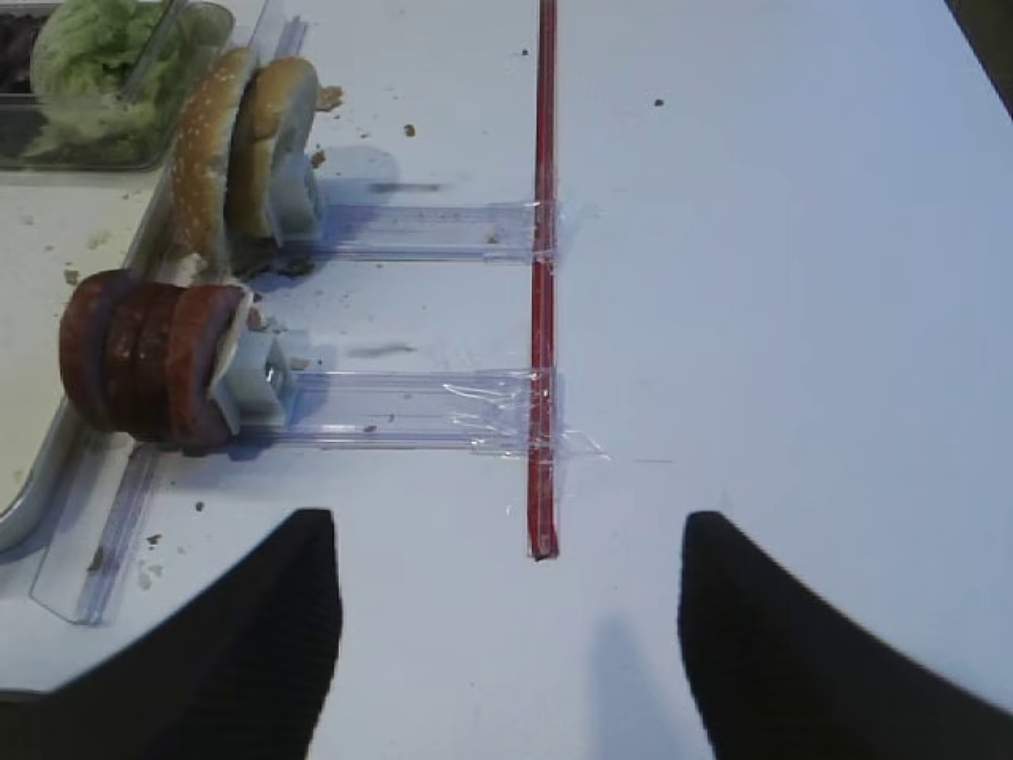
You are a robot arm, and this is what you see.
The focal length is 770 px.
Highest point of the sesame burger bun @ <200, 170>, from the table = 9.7 centimeters.
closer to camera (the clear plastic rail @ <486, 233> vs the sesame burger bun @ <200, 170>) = The sesame burger bun.
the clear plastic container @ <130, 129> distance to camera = 41.1 centimeters.
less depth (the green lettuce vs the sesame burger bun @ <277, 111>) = The sesame burger bun.
